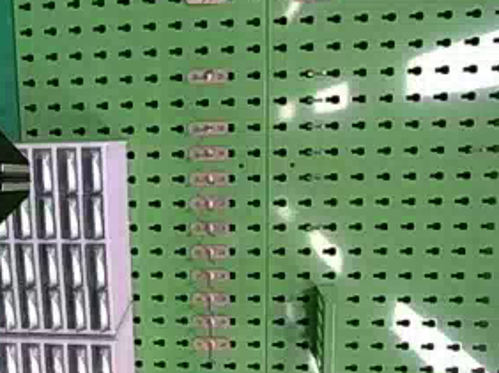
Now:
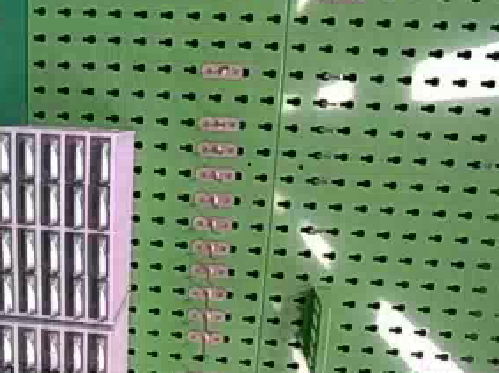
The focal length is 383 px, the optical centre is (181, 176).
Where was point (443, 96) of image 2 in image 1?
[427, 84]
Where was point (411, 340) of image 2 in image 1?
[420, 332]
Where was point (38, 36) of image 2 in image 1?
[26, 56]
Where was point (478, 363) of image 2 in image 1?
[491, 351]
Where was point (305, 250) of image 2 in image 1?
[304, 247]
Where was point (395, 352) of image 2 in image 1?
[405, 346]
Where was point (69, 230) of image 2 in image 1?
[66, 242]
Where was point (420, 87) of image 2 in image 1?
[403, 77]
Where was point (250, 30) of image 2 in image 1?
[231, 35]
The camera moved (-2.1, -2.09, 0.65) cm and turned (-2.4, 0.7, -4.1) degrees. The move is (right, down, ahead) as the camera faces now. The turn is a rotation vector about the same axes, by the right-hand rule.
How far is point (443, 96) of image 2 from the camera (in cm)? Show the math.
Match in image 1: (427, 84)
Lens distortion: small
Without the rotation = (427, 84) rotated by (2.4, -0.7, 4.1) degrees = (429, 85)
Disparity in x = 429 − 443 = -14 px
Pixels from centre = 429 − 181 = 248 px
Depth = (focal length × move right − pixels from centre × move ahead) ÷ disparity = (383 × (-2.1) − 248 × 0.65) ÷ (-14) = (-804.3 − 161.2) ÷ (-14) = -965.5 ÷ (-14) = 69.0 cm
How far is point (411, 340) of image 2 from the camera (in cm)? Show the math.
Match in image 1: (420, 332)
Lens distortion: small
Without the rotation = (420, 332) rotated by (2.4, -0.7, 4.1) degrees = (399, 329)
Disparity in x = 399 − 411 = -12 px
Pixels from centre = 399 − 181 = 218 px
Depth = (focal length × move right − pixels from centre × move ahead) ÷ disparity = (383 × (-2.1) − 218 × 0.65) ÷ (-12) = (-804.3 − 141.7) ÷ (-12) = -946 ÷ (-12) = 78.8 cm
